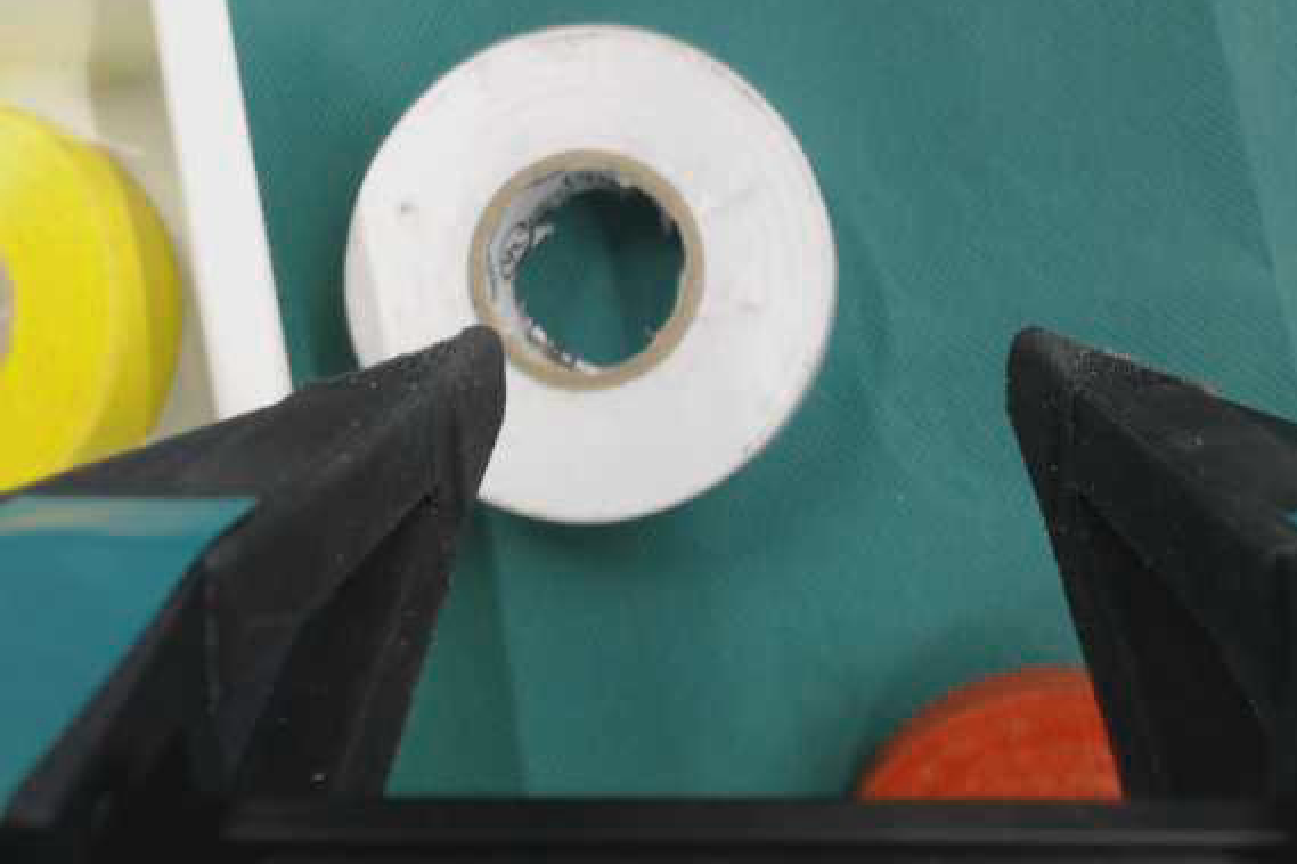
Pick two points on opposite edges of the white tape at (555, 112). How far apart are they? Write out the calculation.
Physical size ≈ 7.7 cm
Edge pixels: (434, 87), (760, 450)
Apparent size = sqrt((760 - 434)^2 + (450 - 87)^2) = 488 px
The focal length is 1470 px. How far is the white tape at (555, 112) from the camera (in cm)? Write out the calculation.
Distance from the camera = focal length * physical size / apparent size = 1470 * 7.7 / 488 = 23.2 cm
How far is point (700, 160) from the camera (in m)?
0.226
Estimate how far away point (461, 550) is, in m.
0.244
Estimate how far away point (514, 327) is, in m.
0.233
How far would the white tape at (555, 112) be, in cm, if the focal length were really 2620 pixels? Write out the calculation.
Distance from the camera = focal length * physical size / apparent size = 2620 * 7.7 / 488 = 41.3 cm
